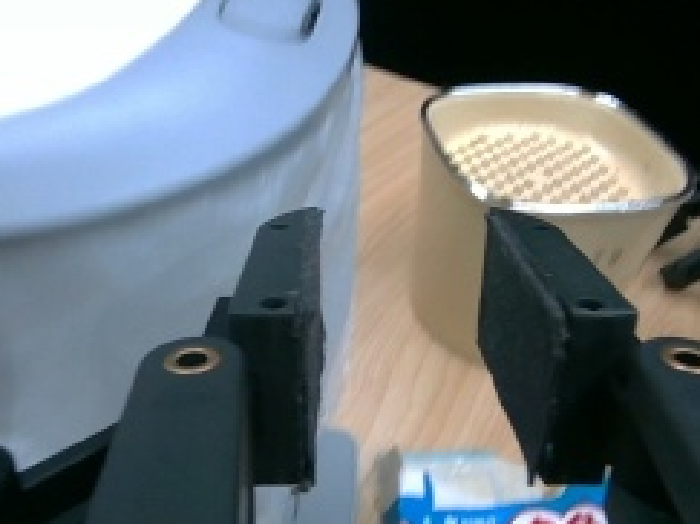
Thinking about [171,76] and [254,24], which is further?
[254,24]

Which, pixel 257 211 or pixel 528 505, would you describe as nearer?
pixel 257 211

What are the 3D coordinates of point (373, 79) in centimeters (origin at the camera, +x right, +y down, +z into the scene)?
(2.7, -21.0, 72.4)

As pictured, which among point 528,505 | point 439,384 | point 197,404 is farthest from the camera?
point 439,384

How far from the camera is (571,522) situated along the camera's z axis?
290 millimetres

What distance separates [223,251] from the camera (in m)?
0.115

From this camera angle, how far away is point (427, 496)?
0.301 m

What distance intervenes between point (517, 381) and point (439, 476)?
0.793 feet

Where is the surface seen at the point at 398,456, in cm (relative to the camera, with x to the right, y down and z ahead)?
(2.4, 9.7, 30.8)

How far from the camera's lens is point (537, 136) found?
1.378ft

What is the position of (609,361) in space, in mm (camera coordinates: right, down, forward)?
(34, 13, 80)

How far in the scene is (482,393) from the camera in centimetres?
38.1

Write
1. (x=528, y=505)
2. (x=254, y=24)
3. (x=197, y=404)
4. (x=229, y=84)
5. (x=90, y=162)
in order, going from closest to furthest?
(x=197, y=404) → (x=90, y=162) → (x=229, y=84) → (x=254, y=24) → (x=528, y=505)

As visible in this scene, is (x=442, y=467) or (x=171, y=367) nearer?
(x=171, y=367)

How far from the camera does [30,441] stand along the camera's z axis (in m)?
0.117

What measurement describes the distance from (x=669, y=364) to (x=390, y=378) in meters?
0.319

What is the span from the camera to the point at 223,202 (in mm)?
111

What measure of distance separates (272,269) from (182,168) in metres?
0.030

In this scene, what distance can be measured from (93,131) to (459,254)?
10.70 inches

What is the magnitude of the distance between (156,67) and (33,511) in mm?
86

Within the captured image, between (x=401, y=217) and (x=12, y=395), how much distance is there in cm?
42.4

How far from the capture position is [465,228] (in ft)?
1.119

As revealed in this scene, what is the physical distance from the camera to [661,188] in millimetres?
356
